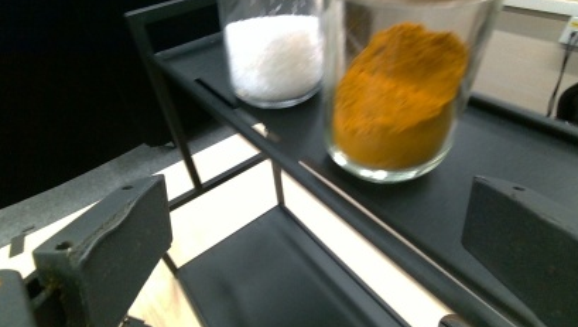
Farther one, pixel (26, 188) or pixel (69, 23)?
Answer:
It would be pixel (26, 188).
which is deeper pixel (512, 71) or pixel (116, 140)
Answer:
I'd go with pixel (116, 140).
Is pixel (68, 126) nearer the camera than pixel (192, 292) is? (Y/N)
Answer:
N
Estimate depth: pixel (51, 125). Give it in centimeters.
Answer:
125 centimetres, roughly.
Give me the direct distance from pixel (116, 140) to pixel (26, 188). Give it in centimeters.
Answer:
Around 40 centimetres.
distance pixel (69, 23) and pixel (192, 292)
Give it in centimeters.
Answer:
They're about 119 centimetres apart.
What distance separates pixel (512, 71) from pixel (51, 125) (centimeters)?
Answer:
Somewhere around 186 centimetres.
